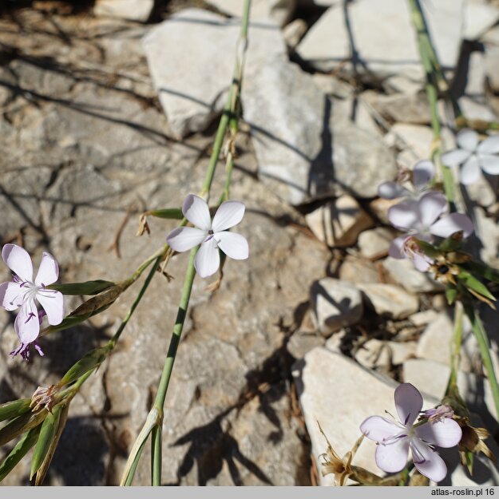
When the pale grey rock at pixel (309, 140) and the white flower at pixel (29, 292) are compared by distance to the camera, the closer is the white flower.
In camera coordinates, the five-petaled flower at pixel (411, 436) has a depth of 186 millimetres.
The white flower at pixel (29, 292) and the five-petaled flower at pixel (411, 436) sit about 94 millimetres from each other.
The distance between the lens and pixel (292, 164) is 261 millimetres.
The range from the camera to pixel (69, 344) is 233 millimetres.
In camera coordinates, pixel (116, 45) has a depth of 309 millimetres.
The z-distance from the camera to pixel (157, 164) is 275 millimetres.
